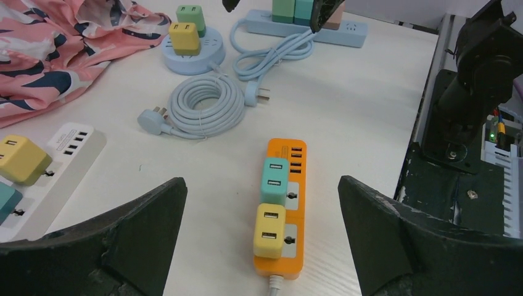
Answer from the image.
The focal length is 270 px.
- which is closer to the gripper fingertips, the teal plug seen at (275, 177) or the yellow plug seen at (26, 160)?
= teal plug
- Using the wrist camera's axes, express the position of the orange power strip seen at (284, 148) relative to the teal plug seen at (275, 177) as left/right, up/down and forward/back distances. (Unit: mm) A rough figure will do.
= 13 right; 28 up; 74 forward
